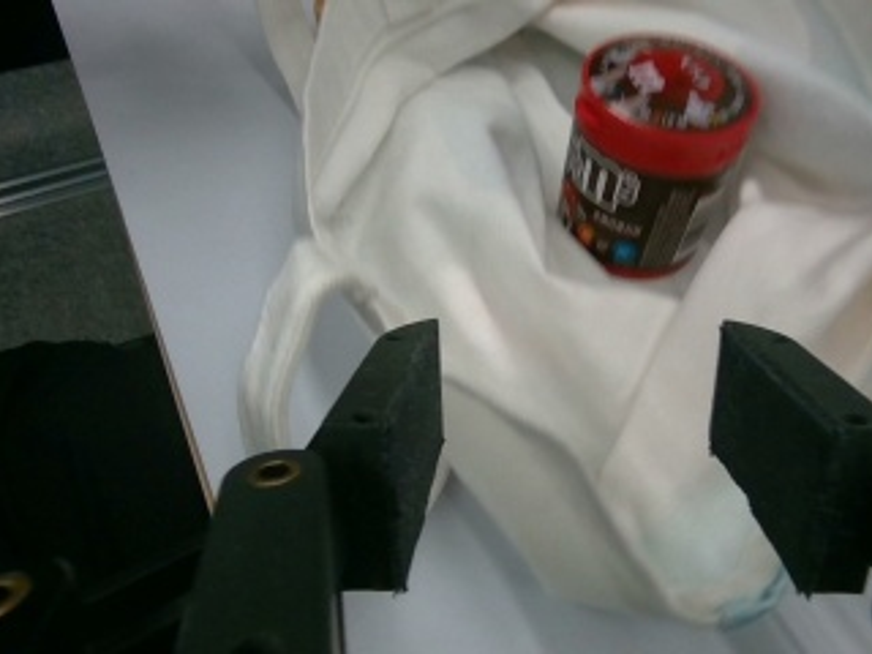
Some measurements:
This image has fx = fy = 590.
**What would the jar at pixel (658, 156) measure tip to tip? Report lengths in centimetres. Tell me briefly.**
At its longest, the jar at pixel (658, 156) measures roughly 9.1 centimetres.

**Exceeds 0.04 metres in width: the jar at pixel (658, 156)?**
Yes.

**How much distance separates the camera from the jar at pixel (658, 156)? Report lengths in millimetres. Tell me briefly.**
Measured from the camera, the jar at pixel (658, 156) is 198 millimetres away.

